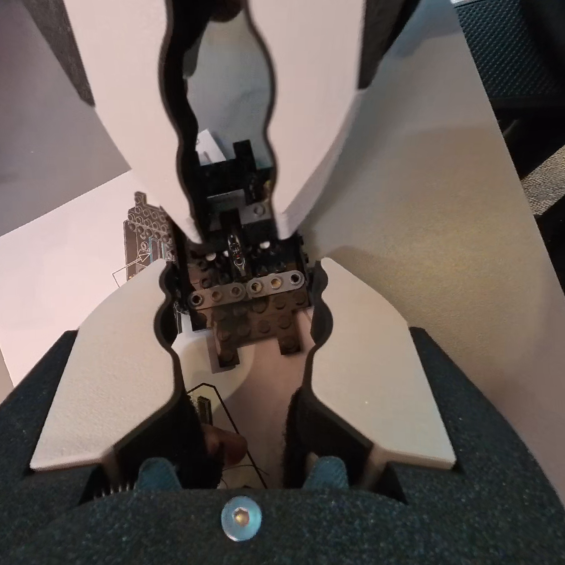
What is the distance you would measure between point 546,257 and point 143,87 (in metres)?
0.170

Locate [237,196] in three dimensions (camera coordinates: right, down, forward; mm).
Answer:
(-21, -37, 146)

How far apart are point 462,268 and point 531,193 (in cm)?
103.7

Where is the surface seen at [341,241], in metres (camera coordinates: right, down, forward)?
(0.025, -0.018, 0.155)

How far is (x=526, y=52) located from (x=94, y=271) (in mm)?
286

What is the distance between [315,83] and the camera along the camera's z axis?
88 mm

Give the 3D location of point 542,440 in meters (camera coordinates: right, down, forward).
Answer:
(0.096, 0.060, 0.139)

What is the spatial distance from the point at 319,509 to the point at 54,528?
39mm

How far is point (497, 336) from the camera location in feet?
0.487

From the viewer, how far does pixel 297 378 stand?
138mm

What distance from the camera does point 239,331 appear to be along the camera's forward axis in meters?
0.134

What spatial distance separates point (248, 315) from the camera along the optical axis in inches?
5.37

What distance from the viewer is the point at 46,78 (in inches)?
6.61

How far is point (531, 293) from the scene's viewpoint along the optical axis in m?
0.154

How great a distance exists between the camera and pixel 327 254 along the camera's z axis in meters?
0.153

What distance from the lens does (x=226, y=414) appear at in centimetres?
13.2
